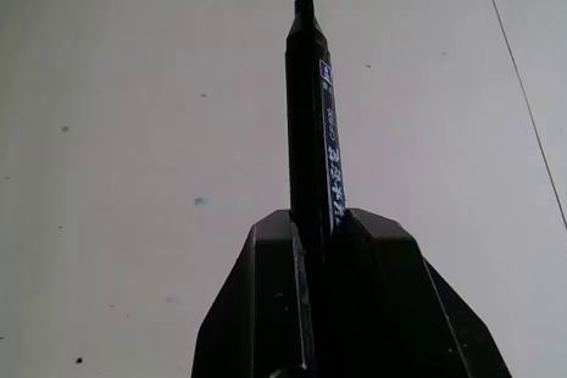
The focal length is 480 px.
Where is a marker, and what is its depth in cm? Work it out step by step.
Position in the image: (313, 115)
Edge pixels: (290, 208), (345, 205)
Span in pixels = √((345 − 290)² + (208 − 205)²) = 55 px
Actual span ≈ 1.1 cm
Depth = focal length × actual span / span in pixels = 480 × 1.1 / 55 = 9.6 cm
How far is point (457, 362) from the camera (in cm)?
6.0
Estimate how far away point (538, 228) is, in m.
0.232
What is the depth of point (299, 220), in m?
0.090
